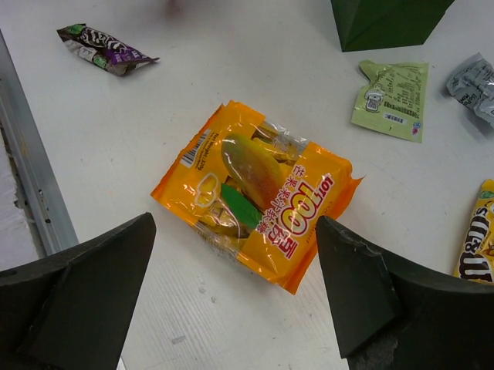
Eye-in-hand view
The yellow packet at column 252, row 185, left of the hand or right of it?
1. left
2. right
2

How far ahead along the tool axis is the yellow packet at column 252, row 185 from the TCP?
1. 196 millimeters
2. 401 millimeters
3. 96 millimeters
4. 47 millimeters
3

